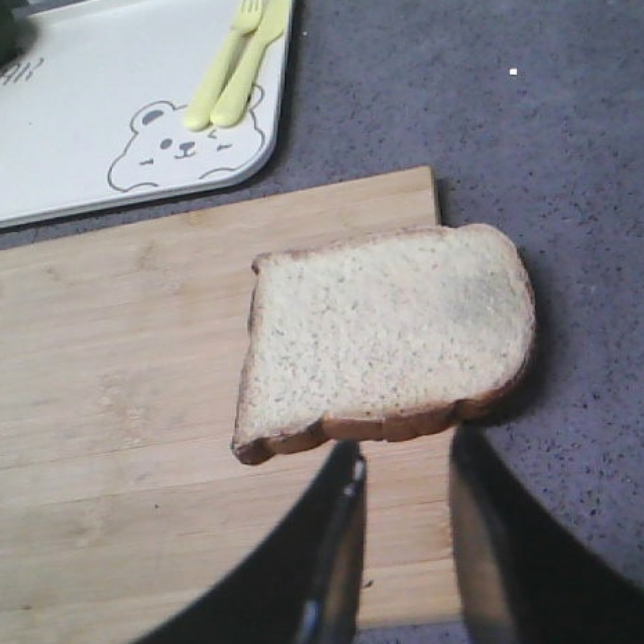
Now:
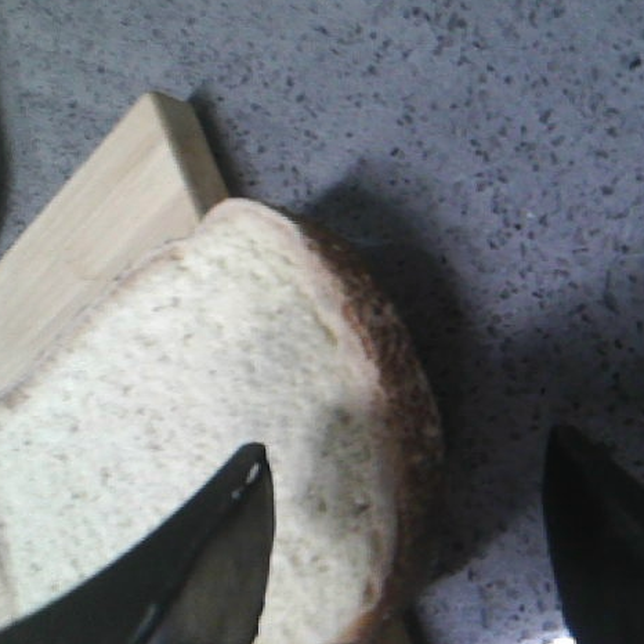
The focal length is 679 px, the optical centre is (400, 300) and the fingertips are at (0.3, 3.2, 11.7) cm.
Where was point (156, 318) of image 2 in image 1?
[419, 253]
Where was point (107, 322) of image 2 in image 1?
[385, 244]
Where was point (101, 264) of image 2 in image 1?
[362, 223]
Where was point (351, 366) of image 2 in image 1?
[521, 304]
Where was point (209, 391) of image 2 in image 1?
[439, 290]
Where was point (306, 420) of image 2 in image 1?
[489, 316]
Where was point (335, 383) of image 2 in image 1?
[510, 307]
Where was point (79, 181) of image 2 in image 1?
[364, 183]
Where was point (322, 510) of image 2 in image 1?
[483, 350]
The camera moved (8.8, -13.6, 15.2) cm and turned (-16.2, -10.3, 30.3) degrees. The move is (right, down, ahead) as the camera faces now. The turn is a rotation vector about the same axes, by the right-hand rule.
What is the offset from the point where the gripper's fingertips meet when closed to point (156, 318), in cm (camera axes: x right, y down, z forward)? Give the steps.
Same point in image 1: (419, 253)
Lens distortion: small
With the camera's turn undone = (419, 253) rotated by (16.2, 10.3, -30.3) degrees = (462, 20)
Parallax in x = 462 - 156 = 306 px
Pixels from centre = 462 - 400 = 62 px
Depth = (focal length · move right - pixels from centre · move ahead) / parallax = (679 · 8.8 - 62 · 15.2) / 306 = (5975.2 - 942.4) / 306 = 5032.8 / 306 = 16.4 cm
Right of the camera = (x - centre x) · depth / focal length = (156 - 400) · 16.4 / 679 = -5.9 cm
Down from the camera = (y - centre y) · depth / focal length = (318 - 300) · 16.4 / 679 = 0.4 cm
Offset = (right, down, depth) - fingertips = (-5.9, 0.4, 16.4) - (0.3, 3.2, 11.7) = (-6.2, -2.8, 4.7) cm
Between the fingers? no
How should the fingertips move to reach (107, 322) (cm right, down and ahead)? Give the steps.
Same point in image 1: (385, 244)
Lens distortion: small
With the camera's turn undone = (385, 244) rotated by (16.2, 10.3, -30.3) degrees = (425, 32)
Parallax in x = 425 - 107 = 318 px
Pixels from centre = 425 - 400 = 25 px
Depth = (focal length · move right - pixels from centre · move ahead) / parallax = (679 · 8.8 - 25 · 15.2) / 318 = (5975.2 - 380) / 318 = 5595.2 / 318 = 17.6 cm
Right of the camera = (x - centre x) · depth / focal length = (107 - 400) · 17.6 / 679 = -7.6 cm
Down from the camera = (y - centre y) · depth / focal length = (322 - 300) · 17.6 / 679 = 0.6 cm
Offset = (right, down, depth) - fingertips = (-7.6, 0.6, 17.6) - (0.3, 3.2, 11.7) = (-7.9, -2.6, 5.9) cm
Between the fingers? no
